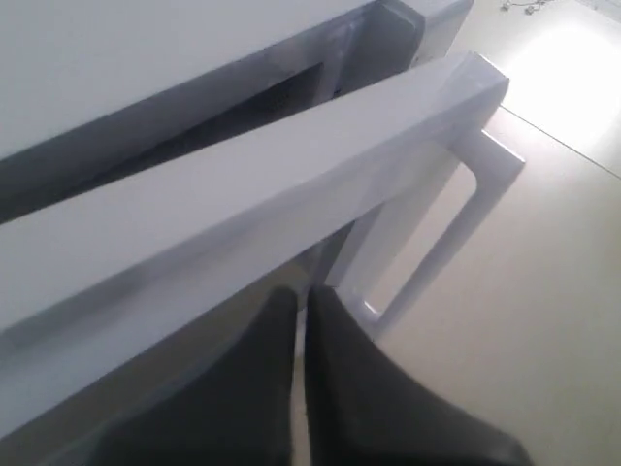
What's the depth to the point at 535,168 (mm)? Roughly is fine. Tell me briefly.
651 mm.
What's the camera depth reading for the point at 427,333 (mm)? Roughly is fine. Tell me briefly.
Maybe 439 mm.
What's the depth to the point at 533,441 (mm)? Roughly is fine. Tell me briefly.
Looks like 394 mm.
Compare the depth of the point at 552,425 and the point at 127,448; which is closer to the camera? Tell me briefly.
Going with the point at 127,448.
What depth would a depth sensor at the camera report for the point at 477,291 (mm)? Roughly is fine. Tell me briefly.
Roughly 485 mm.
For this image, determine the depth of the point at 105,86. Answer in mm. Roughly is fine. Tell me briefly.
Somewhere near 174 mm.
